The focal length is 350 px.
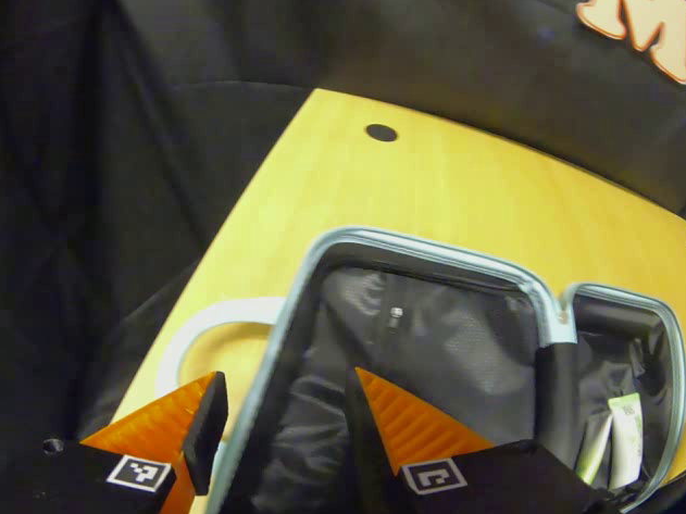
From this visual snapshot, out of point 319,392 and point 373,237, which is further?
point 373,237

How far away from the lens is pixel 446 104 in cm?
54.8

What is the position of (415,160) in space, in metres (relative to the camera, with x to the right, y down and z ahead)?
(0.108, -0.156, 0.477)

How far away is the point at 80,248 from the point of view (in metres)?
0.48

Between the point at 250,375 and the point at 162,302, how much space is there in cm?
64.4

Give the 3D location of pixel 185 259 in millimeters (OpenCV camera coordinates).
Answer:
(-403, 10, 827)

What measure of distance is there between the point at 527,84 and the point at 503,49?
0.274 ft

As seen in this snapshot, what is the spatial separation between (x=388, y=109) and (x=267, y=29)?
265mm

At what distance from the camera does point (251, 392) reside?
0.18m

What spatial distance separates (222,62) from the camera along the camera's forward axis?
0.50 metres

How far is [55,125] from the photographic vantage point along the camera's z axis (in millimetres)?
337

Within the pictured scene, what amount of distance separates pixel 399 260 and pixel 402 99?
1.399 ft

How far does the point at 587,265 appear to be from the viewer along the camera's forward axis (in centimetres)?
41.2

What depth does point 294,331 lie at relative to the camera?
22.0 cm

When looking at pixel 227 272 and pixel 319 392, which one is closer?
pixel 319 392

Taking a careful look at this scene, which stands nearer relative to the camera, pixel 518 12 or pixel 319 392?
pixel 319 392

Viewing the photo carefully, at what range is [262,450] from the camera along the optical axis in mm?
176
